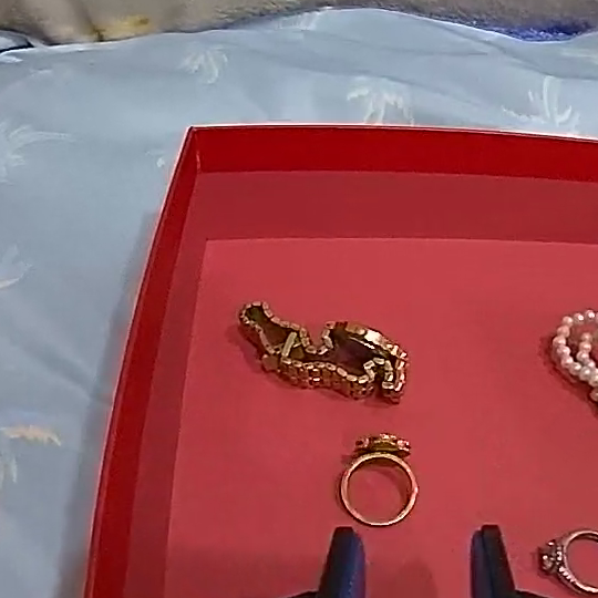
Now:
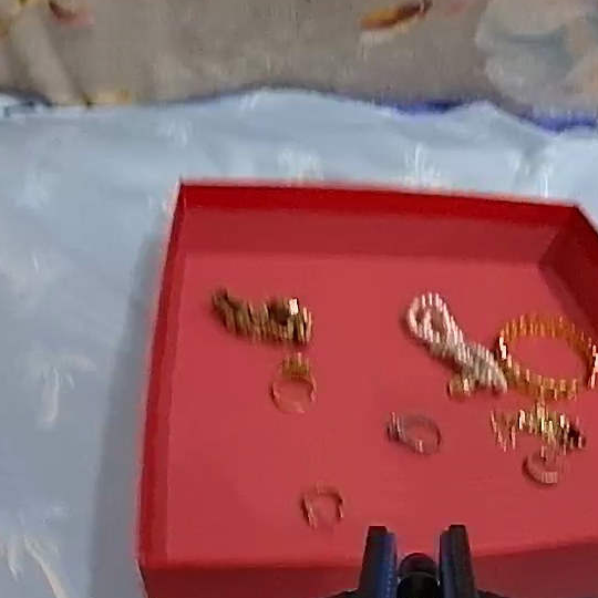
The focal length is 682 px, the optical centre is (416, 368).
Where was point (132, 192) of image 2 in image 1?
[136, 149]
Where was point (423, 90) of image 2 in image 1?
[539, 7]
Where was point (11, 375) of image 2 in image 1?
out of view
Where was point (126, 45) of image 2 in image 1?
out of view
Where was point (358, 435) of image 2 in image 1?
hidden
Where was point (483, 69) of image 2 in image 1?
out of view
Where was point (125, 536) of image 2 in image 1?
out of view
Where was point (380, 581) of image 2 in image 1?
on the gripper
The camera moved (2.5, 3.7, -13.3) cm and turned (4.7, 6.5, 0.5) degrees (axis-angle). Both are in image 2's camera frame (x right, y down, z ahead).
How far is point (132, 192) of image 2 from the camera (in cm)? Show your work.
In image 1: (136, 149)
Lens distortion: too large to triangulate
Depth by eye ≈ 40.3 cm
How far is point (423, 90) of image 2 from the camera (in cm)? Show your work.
In image 1: (539, 7)
Lens distortion: too large to triangulate
Depth by eye ≈ 53.6 cm
